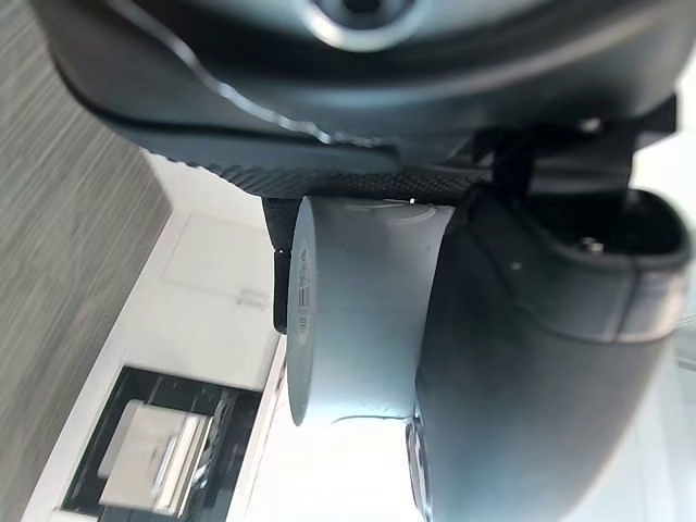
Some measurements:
the surface at <371, 340> z-depth (centimeters):
7.3
extra camera distance the surface at <295, 264> compared to the surface at <440, 373> (centimeters):
4.3
closer to viewer the surface at <661, 211> vs the surface at <36, 274>:
surface at <661, 211>
distance from camera to the surface at <300, 385> (centimeters):
8.6
